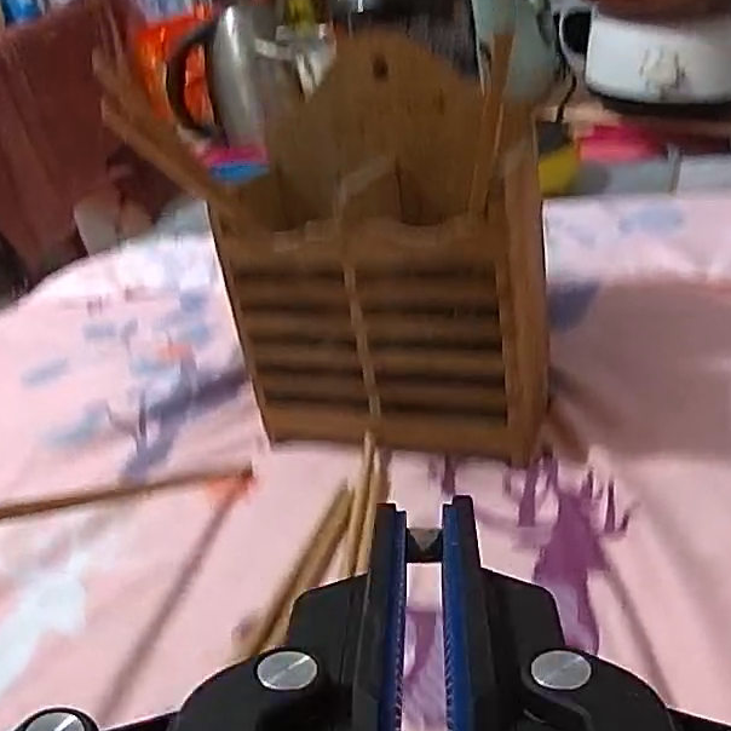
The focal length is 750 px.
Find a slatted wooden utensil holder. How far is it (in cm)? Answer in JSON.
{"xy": [387, 246], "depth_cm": 31.5}
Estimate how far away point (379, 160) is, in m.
0.36
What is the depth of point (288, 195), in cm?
38.5
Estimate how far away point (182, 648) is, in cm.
26.6
